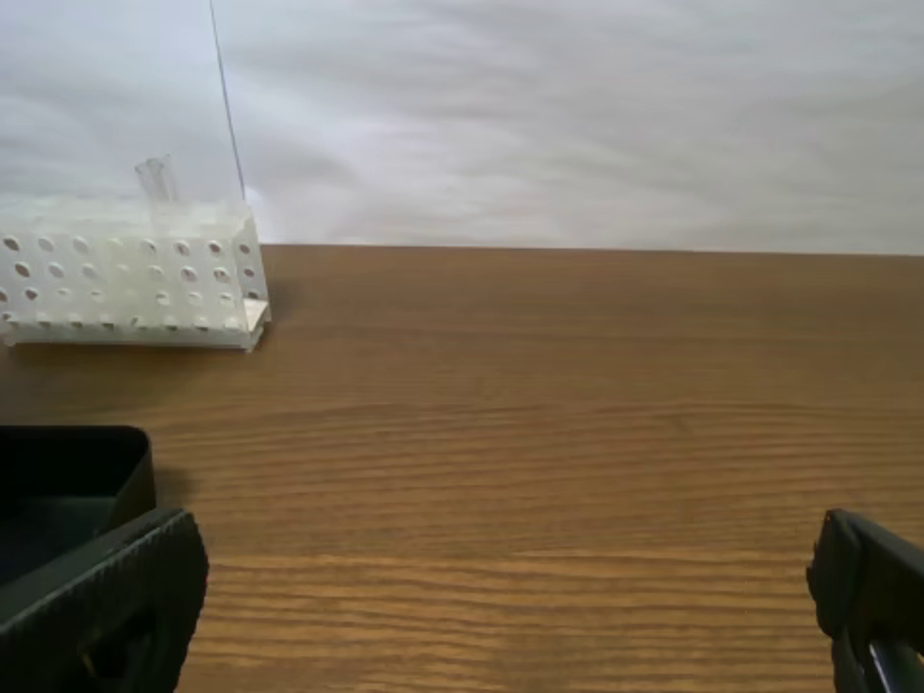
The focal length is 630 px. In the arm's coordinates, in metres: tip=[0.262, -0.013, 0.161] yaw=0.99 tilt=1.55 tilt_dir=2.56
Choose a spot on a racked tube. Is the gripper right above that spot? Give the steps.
Racked tube: pixel (153, 183)
Going straight down, the gripper lands: below the picture
Gap right in the picture ≈ -0.245 m
Gap up in the picture ≈ 0.349 m
Picture right, in the arm's axes = (cos(yaw), sin(yaw)) = (cos(0.99), sin(0.99)) = (0.549, 0.836)
Picture up, in the arm's axes = (-sin(yaw), cos(yaw)) = (-0.836, 0.549)
Move = gap right · picture right + gap up · picture up = -0.245 · (0.549, 0.836) + 0.349 · (-0.836, 0.549) = (-0.426, -0.013) m
Goal = tip + move = (0.262, -0.013) + (-0.426, -0.013) = (-0.164, -0.026) m
Distance to move = √((-0.426)² + (-0.013)²) = 0.426 m
Lined up (within 0.02 m)? 0.426 ≥ 0.02, so no
